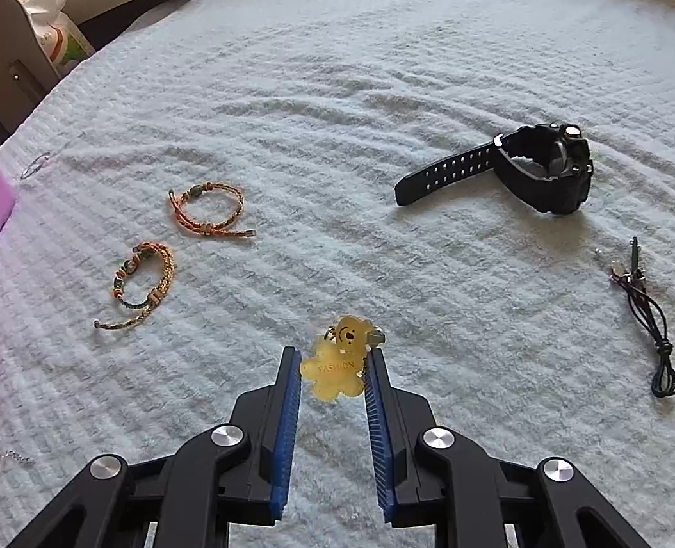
Q1. Is distance camera to point <373, 11> smaller than 400 mm?
A1. no

Q2. Find the depth of point <161, 104>. No need to be exact.
A2. 397 mm

Q3. How far do you reckon point <161, 104> is from point <219, 502>? No need to be exact.
A3. 451 mm

Q4. distance camera point <476, 372>
No need to be exact.
A4. 178 mm

Q5. Which of the two, point <463, 107> or point <219, 502>, is further from the camera?
A5. point <463, 107>

Q6. What is the depth value of point <647, 440>? No need to be exact.
A6. 139 mm

